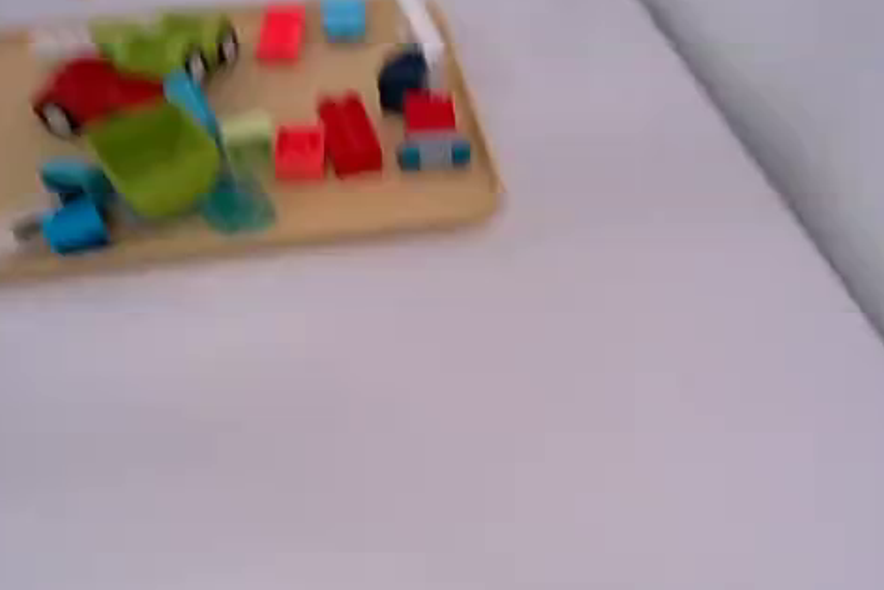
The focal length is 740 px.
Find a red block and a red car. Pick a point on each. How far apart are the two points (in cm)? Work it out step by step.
Red block: pixel (351, 137), depth ≈ 48.1 cm
Red car: pixel (98, 96), depth ≈ 50.0 cm
Gap across the image ≈ 17.8 cm
Depth gap = 50.0 − 48.1 = 1.9 cm
Distance = √(gap across the image² + depth gap²) = √(17.8² + 1.9²) = 17.9 cm
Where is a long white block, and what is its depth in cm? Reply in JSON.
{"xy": [420, 23], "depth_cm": 52.9}
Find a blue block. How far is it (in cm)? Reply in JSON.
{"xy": [343, 12], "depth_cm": 57.1}
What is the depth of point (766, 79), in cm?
51.6
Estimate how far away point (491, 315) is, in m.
0.427
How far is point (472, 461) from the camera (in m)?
0.373
